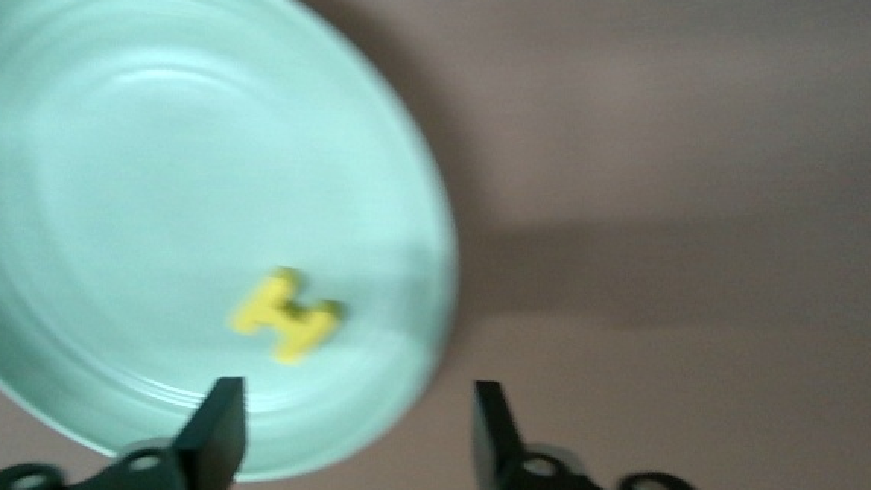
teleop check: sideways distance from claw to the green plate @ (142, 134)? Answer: Probably 7.7 centimetres to the left.
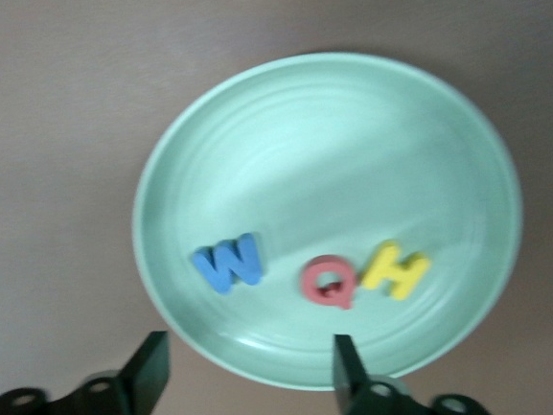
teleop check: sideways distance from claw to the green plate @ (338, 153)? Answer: Probably 4.4 centimetres to the right.
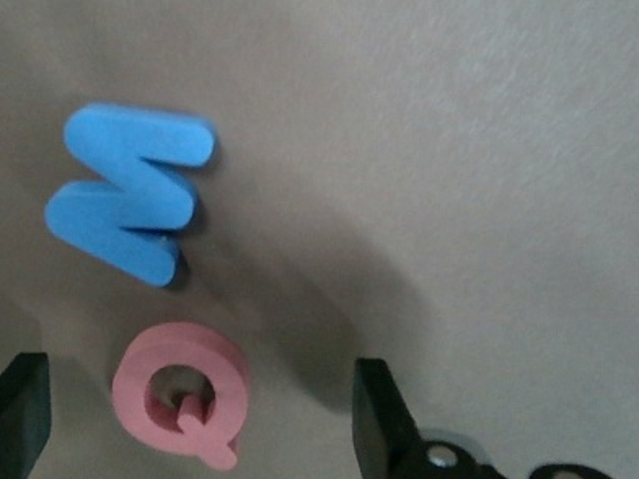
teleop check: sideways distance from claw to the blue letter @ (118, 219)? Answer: Probably 1.6 centimetres to the left.
